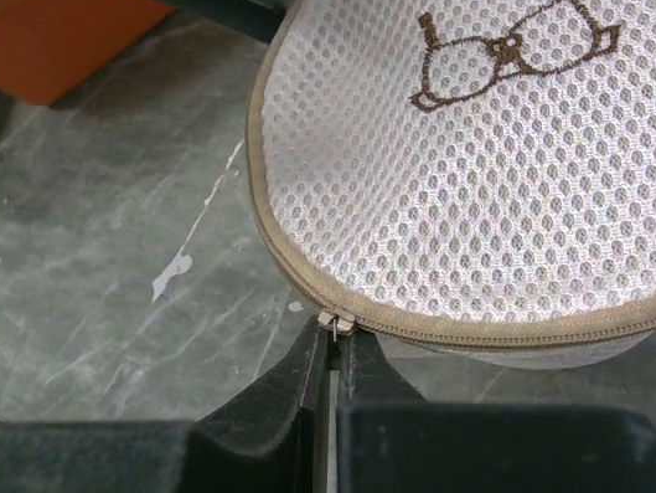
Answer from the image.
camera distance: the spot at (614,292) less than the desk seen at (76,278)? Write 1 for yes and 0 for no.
1
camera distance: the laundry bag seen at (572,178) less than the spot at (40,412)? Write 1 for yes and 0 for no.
1
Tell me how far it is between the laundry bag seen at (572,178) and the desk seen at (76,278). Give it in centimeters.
Around 31.1 centimeters.
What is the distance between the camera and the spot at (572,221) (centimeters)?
Around 12.0 centimeters.
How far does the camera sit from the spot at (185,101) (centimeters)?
That's 37.1 centimeters.
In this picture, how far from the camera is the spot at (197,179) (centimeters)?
Its depth is about 34.5 centimeters.
